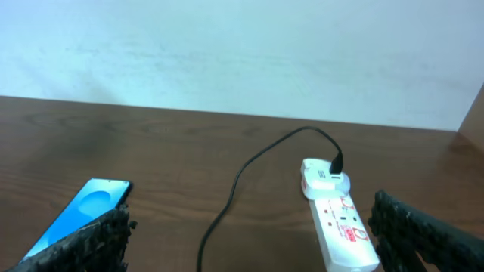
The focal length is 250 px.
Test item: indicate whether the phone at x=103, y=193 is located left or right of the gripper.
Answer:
Left.
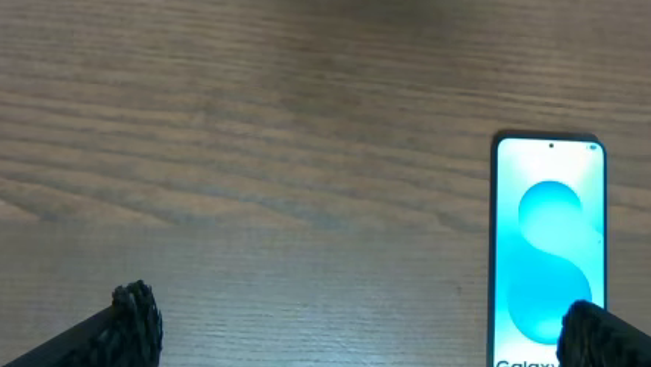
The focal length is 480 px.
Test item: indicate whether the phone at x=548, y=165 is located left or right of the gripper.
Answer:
Right.
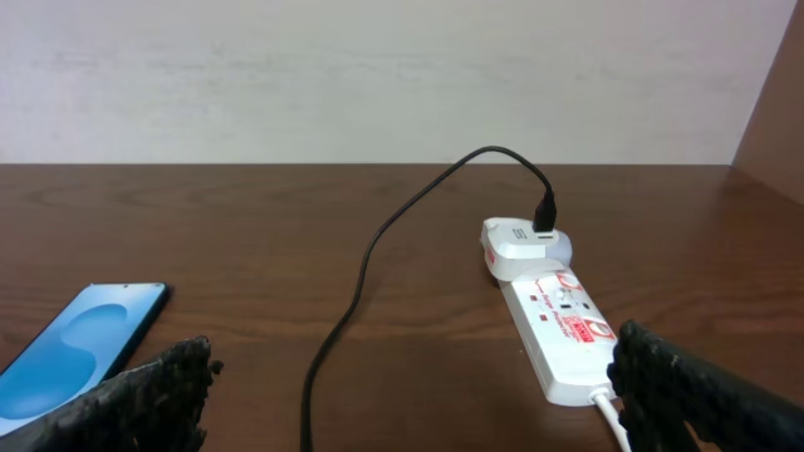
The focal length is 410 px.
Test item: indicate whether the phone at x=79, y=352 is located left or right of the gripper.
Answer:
Left.
